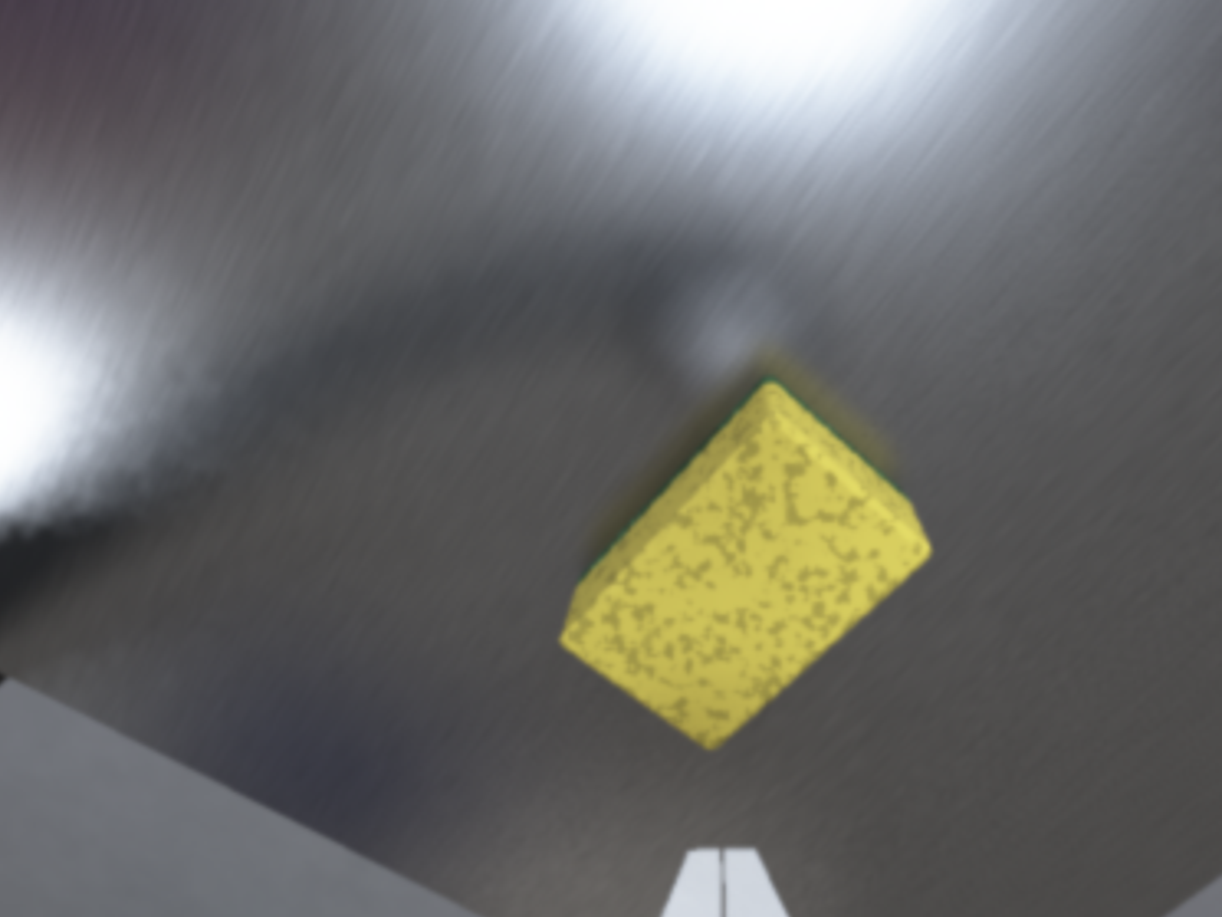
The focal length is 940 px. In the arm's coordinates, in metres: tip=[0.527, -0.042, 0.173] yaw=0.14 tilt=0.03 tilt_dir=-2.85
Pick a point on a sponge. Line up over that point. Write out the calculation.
Sponge: at (744, 566)
Where the gripper would land: (723, 587)
Offset right in the picture ≈ 0.006 m
Offset up in the picture ≈ 0.006 m
Picture right, in the arm's axes = (cos(yaw), sin(yaw)) = (cos(0.14), sin(0.14)) = (0.990, 0.140)
Picture up, in the arm's axes = (-sin(yaw), cos(yaw)) = (-0.140, 0.990)
Move = offset right × picture right + offset up × picture up = 0.006 × (0.990, 0.140) + 0.006 × (-0.140, 0.990) = (0.005, 0.007) m
Target = tip + move = (0.527, -0.042) + (0.005, 0.007) = (0.532, -0.035) m
Distance to move = √(0.005² + 0.007²) = 0.009 m
Lined up before the move (within 0.02 m)? 0.009 < 0.02, so yes
